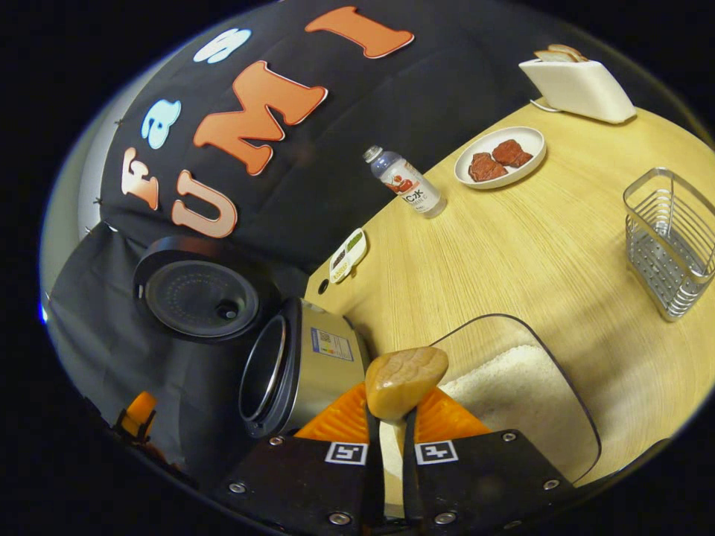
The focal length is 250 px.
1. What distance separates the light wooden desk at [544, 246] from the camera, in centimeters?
21.5 cm
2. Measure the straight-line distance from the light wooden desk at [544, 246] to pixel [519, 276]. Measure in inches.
2.1 in
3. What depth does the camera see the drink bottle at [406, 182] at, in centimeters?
37.8 cm
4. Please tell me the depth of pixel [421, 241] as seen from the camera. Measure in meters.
0.431 m
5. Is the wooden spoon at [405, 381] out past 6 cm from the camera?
yes
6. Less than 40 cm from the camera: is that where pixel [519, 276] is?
yes
